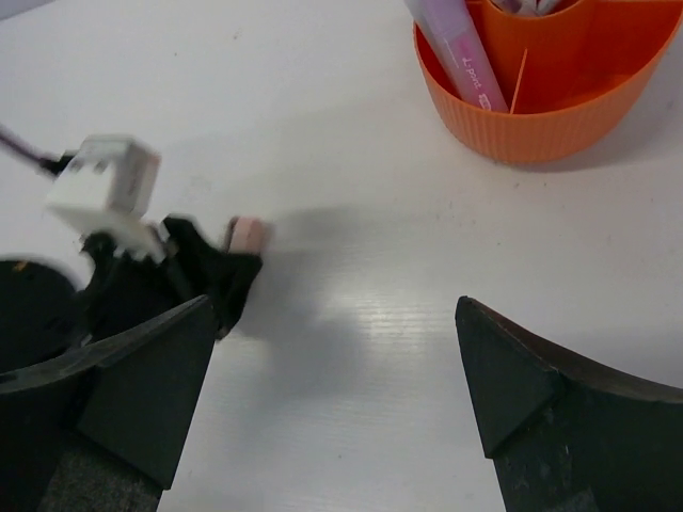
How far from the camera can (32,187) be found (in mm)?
518

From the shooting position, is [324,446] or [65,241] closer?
[324,446]

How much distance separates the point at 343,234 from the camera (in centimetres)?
36.3

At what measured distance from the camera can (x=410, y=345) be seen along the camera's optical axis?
0.325m

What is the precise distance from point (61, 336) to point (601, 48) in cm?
33.9

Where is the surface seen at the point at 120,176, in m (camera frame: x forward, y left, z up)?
(0.227, 0.126, 0.042)

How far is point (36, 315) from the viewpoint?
0.187 meters

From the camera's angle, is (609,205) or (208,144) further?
(208,144)

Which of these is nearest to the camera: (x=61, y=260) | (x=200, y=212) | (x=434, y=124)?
(x=434, y=124)

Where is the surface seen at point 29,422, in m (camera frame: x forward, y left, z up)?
(0.064, 0.050, -0.026)

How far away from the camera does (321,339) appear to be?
0.351m

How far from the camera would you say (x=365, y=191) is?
0.363 meters

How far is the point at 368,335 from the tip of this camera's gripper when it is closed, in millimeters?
196

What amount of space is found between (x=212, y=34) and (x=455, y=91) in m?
0.320

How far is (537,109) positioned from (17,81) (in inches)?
26.28

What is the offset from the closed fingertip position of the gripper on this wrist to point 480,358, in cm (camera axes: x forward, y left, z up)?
(-2.8, -4.4, -1.2)

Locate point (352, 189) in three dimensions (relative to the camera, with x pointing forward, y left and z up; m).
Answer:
(0.368, -0.002, 0.056)

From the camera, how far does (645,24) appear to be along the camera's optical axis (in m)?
0.234

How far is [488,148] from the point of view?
0.980 ft

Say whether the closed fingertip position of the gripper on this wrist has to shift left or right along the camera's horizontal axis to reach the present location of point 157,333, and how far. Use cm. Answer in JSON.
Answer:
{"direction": "left", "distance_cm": 4.3}

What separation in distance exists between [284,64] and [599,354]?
0.377 metres

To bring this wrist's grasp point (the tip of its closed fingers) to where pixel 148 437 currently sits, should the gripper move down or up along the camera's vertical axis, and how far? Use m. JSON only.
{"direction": "down", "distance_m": 0.026}

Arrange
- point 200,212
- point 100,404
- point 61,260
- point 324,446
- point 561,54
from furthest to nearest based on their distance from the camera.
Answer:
point 61,260
point 200,212
point 324,446
point 561,54
point 100,404

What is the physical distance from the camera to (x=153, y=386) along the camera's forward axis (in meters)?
0.103

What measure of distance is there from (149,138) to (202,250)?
248 millimetres

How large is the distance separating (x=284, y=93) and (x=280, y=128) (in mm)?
38

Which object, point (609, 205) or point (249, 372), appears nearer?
point (609, 205)
